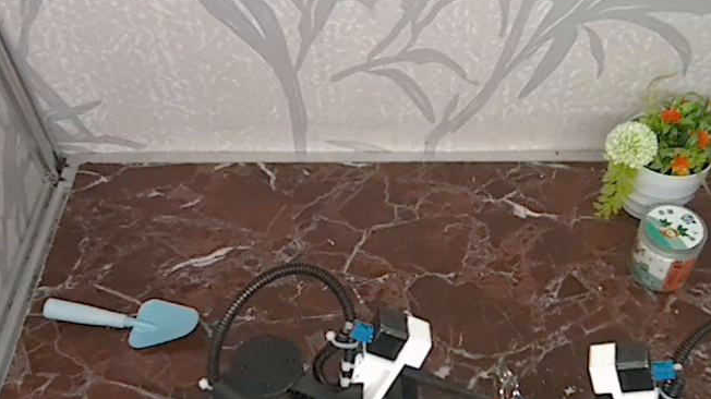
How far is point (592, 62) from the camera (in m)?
1.165
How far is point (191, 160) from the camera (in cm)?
124.5
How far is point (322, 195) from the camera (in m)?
1.196
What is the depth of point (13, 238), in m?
1.194
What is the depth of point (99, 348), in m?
1.028
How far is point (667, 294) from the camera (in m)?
1.086
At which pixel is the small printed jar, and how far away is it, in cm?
(669, 239), 103.5 cm
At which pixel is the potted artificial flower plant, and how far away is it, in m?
(663, 156), 1.063 m
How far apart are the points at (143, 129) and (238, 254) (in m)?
0.284
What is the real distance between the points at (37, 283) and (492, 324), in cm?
62.3
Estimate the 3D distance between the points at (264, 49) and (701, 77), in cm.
64.1
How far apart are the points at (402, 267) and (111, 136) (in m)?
0.517
